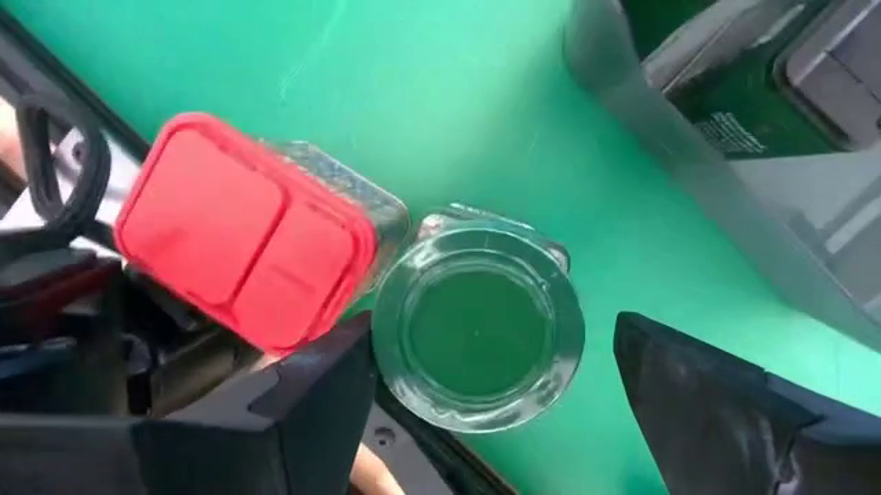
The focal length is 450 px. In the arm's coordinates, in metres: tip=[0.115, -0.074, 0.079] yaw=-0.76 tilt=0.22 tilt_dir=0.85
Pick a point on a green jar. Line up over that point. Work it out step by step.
Green jar: at (476, 327)
Going straight down, the gripper lands at: (485, 329)
Offset right in the picture ≈ -0.003 m
Offset up in the picture ≈ 0.004 m
Picture right, in the arm's axes = (cos(yaw), sin(yaw)) = (cos(-0.76), sin(-0.76)) = (0.725, -0.689)
Picture up, in the arm's axes = (-sin(yaw), cos(yaw)) = (0.689, 0.725)
Move = offset right × picture right + offset up × picture up = -0.003 × (0.725, -0.689) + 0.004 × (0.689, 0.725) = (0.001, 0.005) m
New position = tip + move = (0.115, -0.074) + (0.001, 0.005) = (0.116, -0.069) m
Distance to move = √(0.001² + 0.005²) = 0.005 m
Lined up to begin with (within 0.02 m)? 0.005 < 0.02, so yes
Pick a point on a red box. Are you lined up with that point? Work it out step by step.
Red box: at (248, 248)
Going straight down, the gripper lands at: (485, 329)
Offset right in the picture ≈ -0.062 m
Offset up in the picture ≈ 0.019 m
Picture right, in the arm's axes = (cos(yaw), sin(yaw)) = (cos(-0.76), sin(-0.76)) = (0.725, -0.689)
Picture up, in the arm's axes = (-sin(yaw), cos(yaw)) = (0.689, 0.725)
Move = offset right × picture right + offset up × picture up = -0.062 × (0.725, -0.689) + 0.019 × (0.689, 0.725) = (-0.032, 0.056) m
New position = tip + move = (0.115, -0.074) + (-0.032, 0.056) = (0.083, -0.018) m
Distance to move = √((-0.032)² + 0.056²) = 0.064 m
Lined up (within 0.02 m)? 0.064 ≥ 0.02, so no
